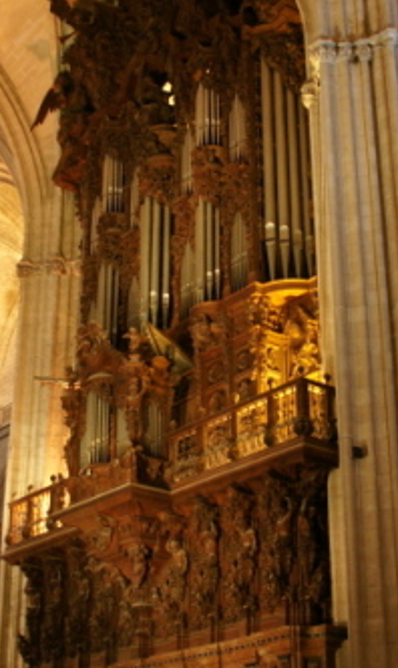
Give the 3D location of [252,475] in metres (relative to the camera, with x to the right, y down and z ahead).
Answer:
(0.58, 1.54, 12.26)

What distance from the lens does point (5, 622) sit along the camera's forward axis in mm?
16197

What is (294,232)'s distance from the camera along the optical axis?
557 inches

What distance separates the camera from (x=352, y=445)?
11558 mm

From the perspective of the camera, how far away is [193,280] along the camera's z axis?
1474cm

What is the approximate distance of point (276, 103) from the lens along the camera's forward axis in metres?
15.2

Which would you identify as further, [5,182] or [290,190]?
[5,182]

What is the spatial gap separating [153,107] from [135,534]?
21.4 ft

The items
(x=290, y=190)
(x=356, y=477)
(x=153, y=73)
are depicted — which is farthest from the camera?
(x=153, y=73)

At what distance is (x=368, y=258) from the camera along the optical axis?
1225 cm

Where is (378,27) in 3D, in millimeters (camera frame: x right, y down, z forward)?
(2156, -3674, 13476)

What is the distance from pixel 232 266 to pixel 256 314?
100cm

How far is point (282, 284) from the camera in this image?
13583mm

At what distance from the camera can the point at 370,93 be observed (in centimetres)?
1312

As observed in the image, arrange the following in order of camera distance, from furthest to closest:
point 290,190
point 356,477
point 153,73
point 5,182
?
1. point 5,182
2. point 153,73
3. point 290,190
4. point 356,477

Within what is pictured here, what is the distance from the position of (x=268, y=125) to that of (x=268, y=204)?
4.23 ft

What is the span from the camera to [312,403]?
1209 cm

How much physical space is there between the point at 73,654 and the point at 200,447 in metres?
3.49

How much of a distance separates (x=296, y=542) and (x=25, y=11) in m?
10.7

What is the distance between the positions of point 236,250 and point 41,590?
5.30 m

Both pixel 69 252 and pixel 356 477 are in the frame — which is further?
pixel 69 252

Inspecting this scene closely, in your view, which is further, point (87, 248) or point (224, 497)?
point (87, 248)

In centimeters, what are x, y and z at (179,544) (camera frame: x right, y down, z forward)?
(-22, 247, 1331)
